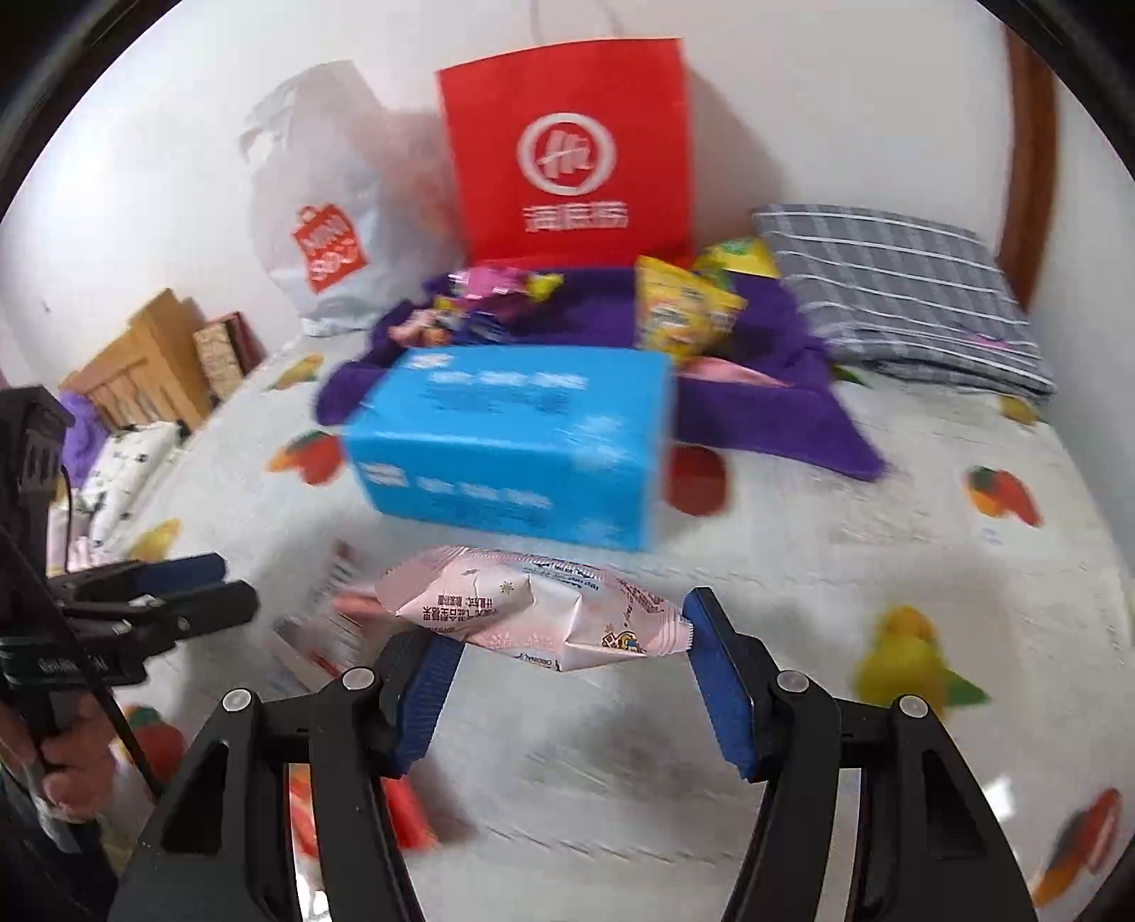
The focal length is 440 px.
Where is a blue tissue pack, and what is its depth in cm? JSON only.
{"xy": [518, 440], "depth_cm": 17.5}
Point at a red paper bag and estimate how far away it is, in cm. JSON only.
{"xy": [569, 142], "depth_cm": 30.5}
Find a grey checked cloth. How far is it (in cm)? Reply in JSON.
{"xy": [912, 299], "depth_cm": 31.0}
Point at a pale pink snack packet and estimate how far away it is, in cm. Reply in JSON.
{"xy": [561, 615], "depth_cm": 9.6}
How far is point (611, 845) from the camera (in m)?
0.109
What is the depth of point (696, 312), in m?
0.246
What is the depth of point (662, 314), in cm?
24.1
